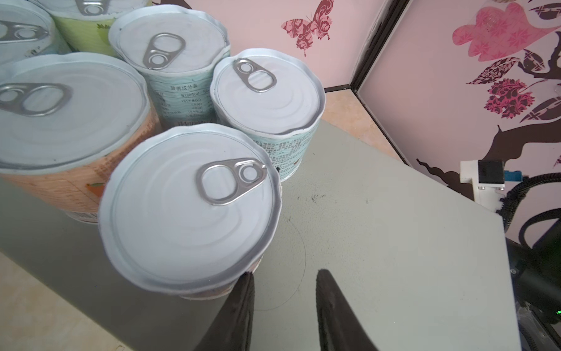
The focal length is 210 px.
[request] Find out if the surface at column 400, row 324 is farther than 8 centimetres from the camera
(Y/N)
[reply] Y
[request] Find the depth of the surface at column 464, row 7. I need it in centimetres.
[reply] 49.9 centimetres
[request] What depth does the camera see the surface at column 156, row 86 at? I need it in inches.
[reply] 5.1 inches
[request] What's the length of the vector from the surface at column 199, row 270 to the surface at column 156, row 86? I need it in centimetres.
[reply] 11.0 centimetres
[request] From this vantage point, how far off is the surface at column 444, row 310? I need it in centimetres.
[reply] 14.9 centimetres
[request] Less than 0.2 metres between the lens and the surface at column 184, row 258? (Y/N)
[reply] Y
